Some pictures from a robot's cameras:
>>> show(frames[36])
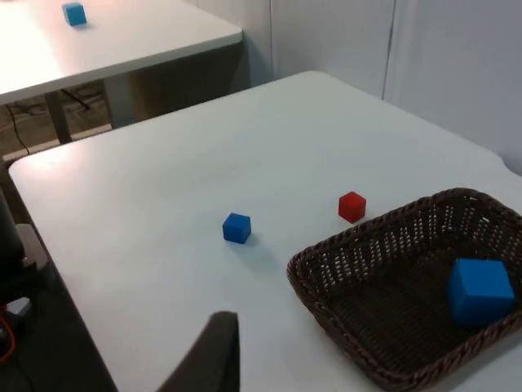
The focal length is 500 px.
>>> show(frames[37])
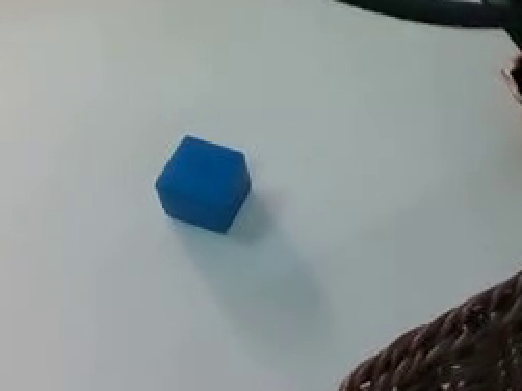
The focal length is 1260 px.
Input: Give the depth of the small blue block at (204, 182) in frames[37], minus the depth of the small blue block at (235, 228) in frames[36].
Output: -121mm
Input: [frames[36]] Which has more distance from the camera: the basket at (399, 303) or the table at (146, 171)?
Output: the table
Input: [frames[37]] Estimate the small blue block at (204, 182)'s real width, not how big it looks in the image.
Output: ~38mm
